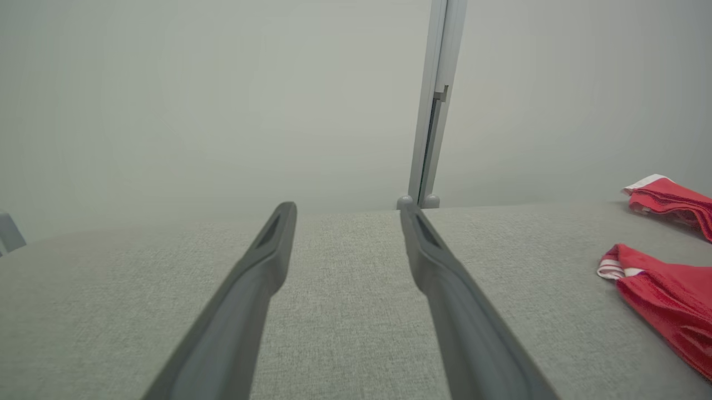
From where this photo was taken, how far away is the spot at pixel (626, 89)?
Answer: 63.7 cm.
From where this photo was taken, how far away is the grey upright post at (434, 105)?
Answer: 62.8 cm.
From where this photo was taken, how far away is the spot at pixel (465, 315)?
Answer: 6.4 cm.
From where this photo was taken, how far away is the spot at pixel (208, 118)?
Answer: 56.8 cm.
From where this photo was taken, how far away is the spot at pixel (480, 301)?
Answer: 6.7 cm.
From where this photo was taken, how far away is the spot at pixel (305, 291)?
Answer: 23.8 cm.
